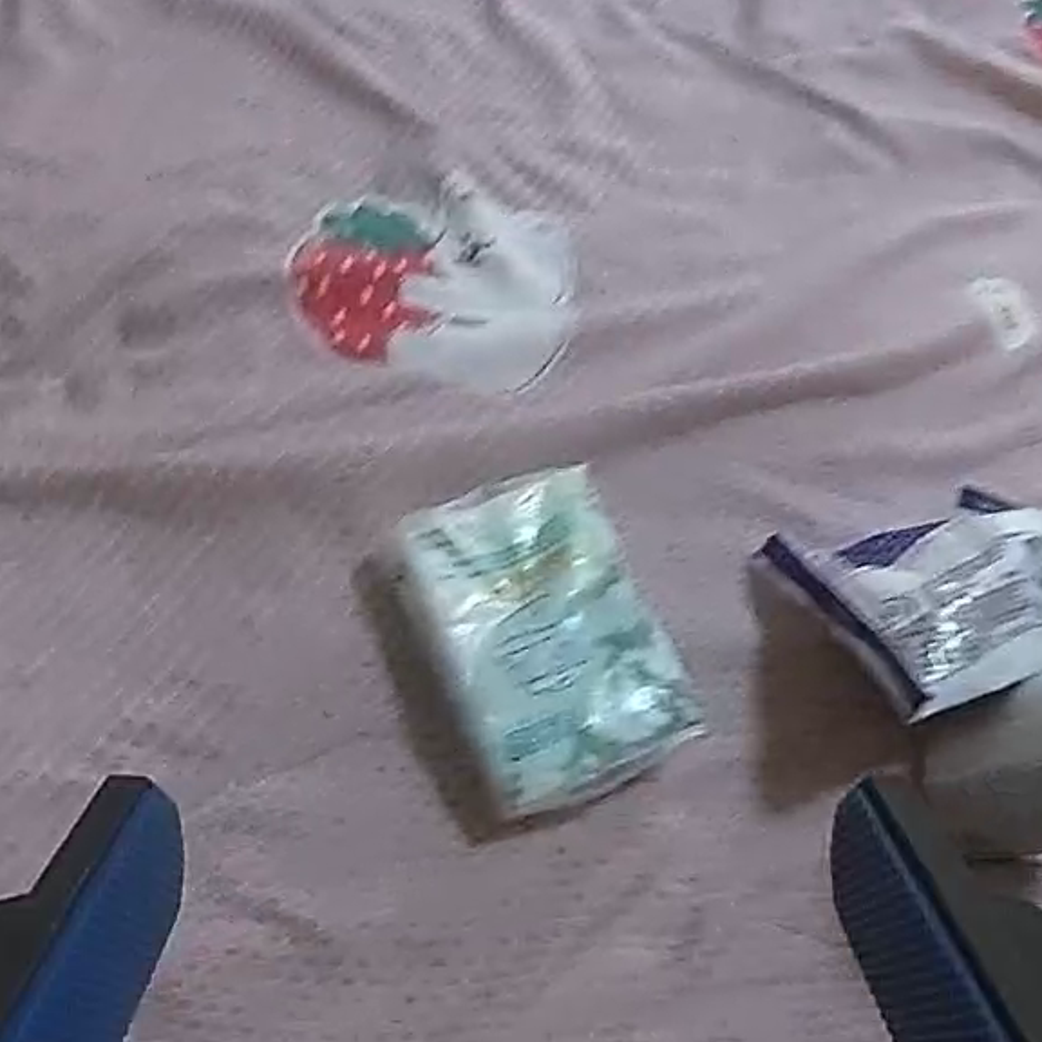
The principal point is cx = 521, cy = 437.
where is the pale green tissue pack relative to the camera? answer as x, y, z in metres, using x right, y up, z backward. (0.011, -0.044, -0.261)
